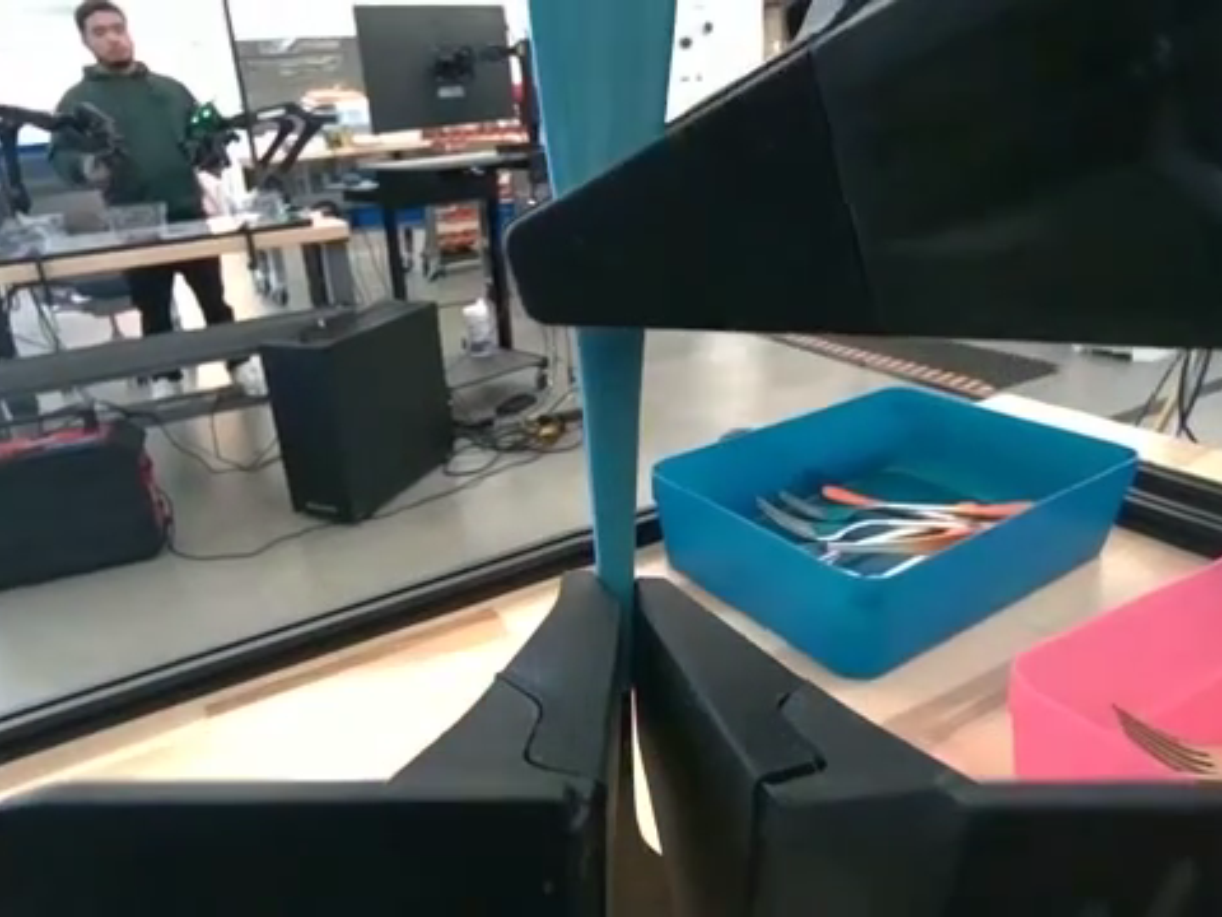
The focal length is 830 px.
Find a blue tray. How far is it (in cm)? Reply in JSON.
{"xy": [902, 434], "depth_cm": 64.9}
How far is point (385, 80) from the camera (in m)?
2.957
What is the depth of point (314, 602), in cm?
217.9
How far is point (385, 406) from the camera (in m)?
2.614
